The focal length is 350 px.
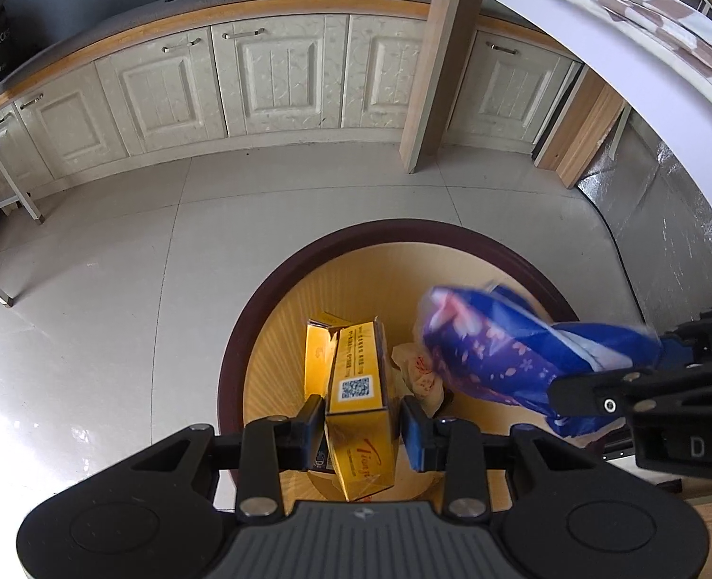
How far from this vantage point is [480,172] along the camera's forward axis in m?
1.061

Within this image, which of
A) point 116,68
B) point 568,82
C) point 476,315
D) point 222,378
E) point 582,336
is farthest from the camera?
point 568,82

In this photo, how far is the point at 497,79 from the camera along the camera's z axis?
2.849 feet

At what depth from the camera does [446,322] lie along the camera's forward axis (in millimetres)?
169

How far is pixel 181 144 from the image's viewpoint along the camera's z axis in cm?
95.1

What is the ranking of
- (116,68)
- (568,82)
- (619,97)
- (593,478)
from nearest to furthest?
(593,478) < (116,68) < (619,97) < (568,82)

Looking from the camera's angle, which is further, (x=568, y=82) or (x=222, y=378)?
(x=568, y=82)

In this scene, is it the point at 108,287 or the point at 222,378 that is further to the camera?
the point at 108,287

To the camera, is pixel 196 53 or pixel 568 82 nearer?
pixel 196 53

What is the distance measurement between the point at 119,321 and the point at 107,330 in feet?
0.128

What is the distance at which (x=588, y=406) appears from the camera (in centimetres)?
11.3

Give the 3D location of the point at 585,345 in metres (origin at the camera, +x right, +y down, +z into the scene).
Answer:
(0.097, 0.022, 0.125)

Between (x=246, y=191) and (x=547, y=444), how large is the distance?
38.76 inches

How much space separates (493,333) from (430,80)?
0.809 meters

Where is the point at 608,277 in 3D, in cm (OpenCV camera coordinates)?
(79.1, -5.6, 90.5)

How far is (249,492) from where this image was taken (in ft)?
0.202

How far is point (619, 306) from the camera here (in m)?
0.856

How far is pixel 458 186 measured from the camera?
39.85 inches

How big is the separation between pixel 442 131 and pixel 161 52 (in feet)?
2.762

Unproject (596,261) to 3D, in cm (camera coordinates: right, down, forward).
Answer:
(76.1, -10.7, 93.3)

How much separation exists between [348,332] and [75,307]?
0.932 meters

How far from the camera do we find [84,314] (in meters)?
0.714

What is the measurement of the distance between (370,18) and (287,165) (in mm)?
496
